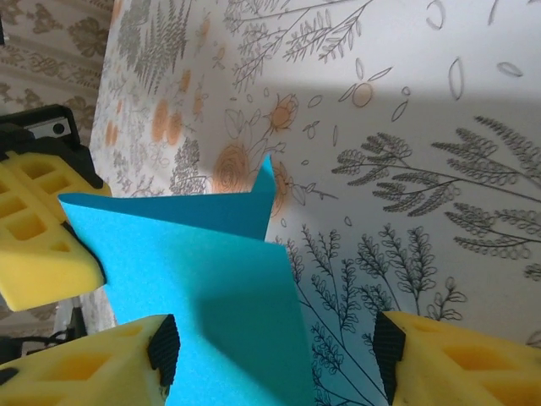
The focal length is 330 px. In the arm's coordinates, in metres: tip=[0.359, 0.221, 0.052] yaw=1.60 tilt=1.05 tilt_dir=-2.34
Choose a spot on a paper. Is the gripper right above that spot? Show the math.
Paper: pixel (190, 257)
Where the gripper would land: (362, 316)
Offset right in the image ≈ -0.013 m
Offset up in the image ≈ 0.020 m
Image right, in the arm's axes = (cos(yaw), sin(yaw)) = (cos(1.60), sin(1.60)) = (-0.029, 1.000)
Image up, in the arm's axes = (-sin(yaw), cos(yaw)) = (-1.000, -0.029)
Move = offset right × image right + offset up × image up = -0.013 × (-0.029, 1.000) + 0.020 × (-1.000, -0.029) = (-0.020, -0.014) m
Target = tip + move = (0.359, 0.221) + (-0.020, -0.014) = (0.339, 0.207) m
Distance to move = √((-0.020)² + (-0.014)²) = 0.024 m
Lined up (within 0.02 m)? 0.024 ≥ 0.02, so no
